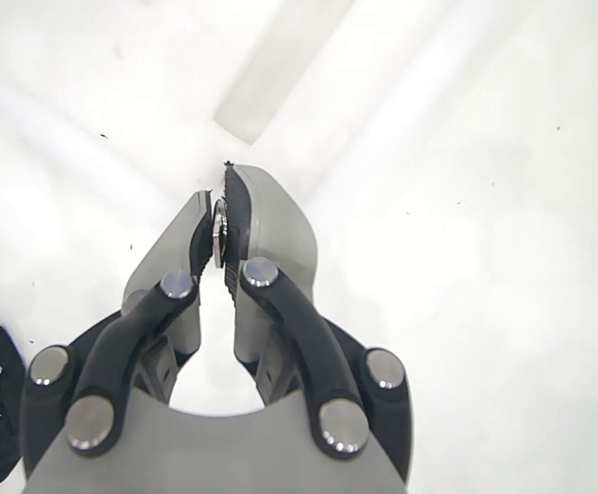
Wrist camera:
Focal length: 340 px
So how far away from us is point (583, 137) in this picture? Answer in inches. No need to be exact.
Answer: 8 in
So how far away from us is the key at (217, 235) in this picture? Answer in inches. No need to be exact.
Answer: 4 in
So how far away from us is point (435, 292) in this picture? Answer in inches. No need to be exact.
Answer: 9 in
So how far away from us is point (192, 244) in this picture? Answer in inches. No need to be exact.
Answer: 4 in
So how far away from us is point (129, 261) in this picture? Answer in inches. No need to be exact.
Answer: 8 in
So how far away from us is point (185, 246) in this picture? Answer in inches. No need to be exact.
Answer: 4 in
